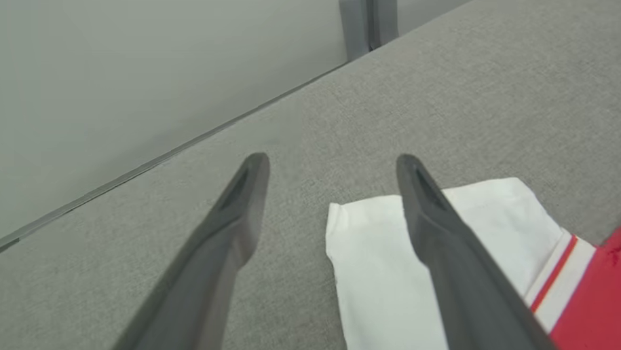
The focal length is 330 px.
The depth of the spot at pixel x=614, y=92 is 215 mm.
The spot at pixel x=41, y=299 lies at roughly 280 mm from the camera.
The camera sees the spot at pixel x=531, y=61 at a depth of 247 mm.
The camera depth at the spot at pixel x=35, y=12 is 393 mm.
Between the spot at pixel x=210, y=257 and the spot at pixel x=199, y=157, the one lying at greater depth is the spot at pixel x=199, y=157.
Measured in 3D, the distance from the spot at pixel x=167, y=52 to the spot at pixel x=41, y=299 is 354 mm.
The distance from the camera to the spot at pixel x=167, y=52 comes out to 497 mm.
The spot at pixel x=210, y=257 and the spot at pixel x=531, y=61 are 289 mm apart.
